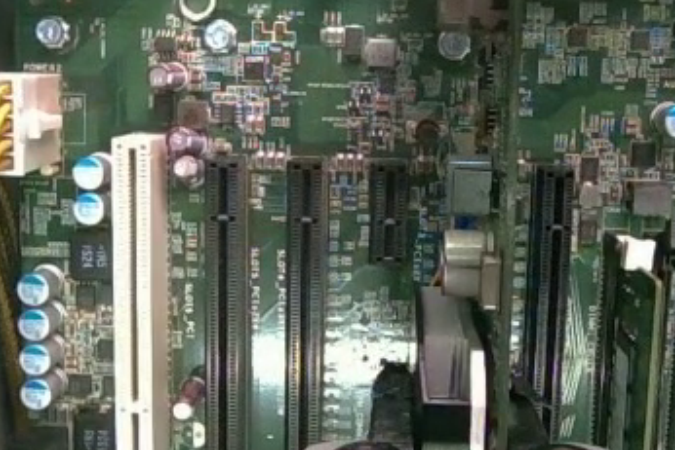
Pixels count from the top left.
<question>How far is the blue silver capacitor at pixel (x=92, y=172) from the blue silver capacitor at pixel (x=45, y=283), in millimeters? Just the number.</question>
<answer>31</answer>
